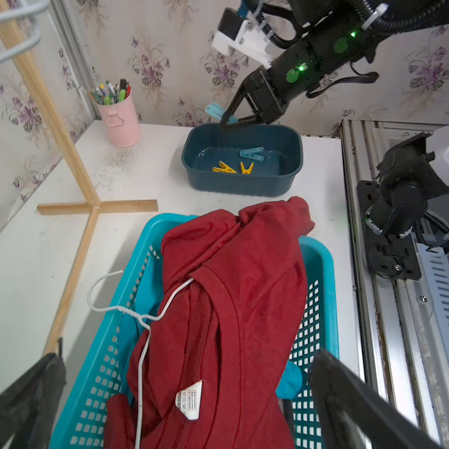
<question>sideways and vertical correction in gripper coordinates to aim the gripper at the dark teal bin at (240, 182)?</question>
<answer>10.8 cm right, then 7.7 cm down</answer>
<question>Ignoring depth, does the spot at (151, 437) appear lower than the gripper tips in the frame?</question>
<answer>yes</answer>
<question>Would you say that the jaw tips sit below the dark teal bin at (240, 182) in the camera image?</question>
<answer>yes</answer>
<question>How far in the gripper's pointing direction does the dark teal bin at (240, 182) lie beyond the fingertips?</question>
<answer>42.5 cm</answer>
